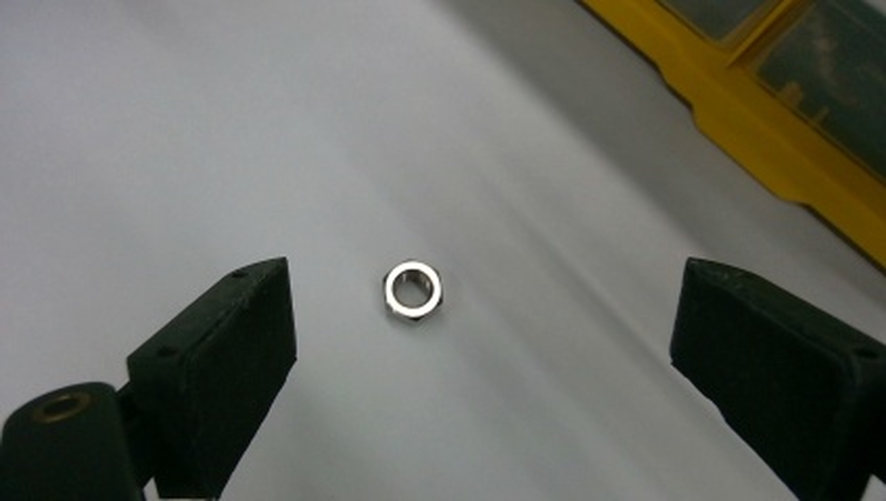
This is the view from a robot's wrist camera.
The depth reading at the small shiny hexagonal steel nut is 17 centimeters.
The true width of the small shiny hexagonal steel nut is 2 centimeters.
